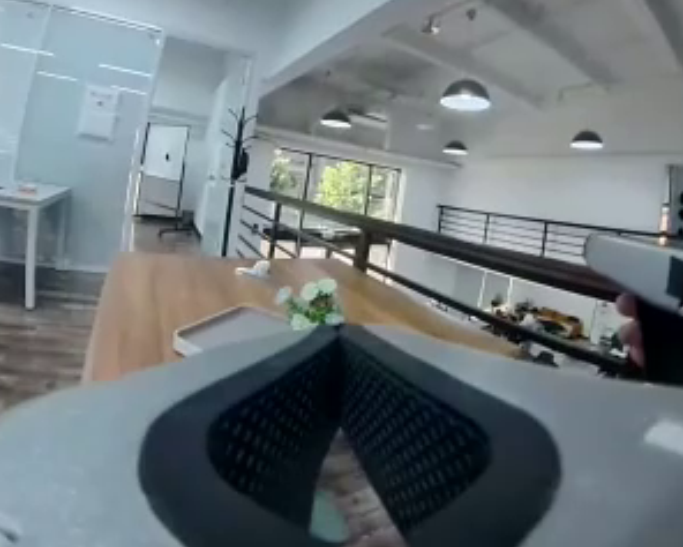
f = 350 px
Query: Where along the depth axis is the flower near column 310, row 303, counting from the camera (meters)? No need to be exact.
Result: 0.7
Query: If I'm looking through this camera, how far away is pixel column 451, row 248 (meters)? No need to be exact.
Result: 1.3
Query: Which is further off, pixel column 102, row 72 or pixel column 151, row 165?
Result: pixel column 151, row 165
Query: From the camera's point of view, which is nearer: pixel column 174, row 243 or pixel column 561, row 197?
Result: pixel column 174, row 243
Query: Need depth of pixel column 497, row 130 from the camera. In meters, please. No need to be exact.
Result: 6.7
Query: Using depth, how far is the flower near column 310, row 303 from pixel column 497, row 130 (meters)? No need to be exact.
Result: 7.6
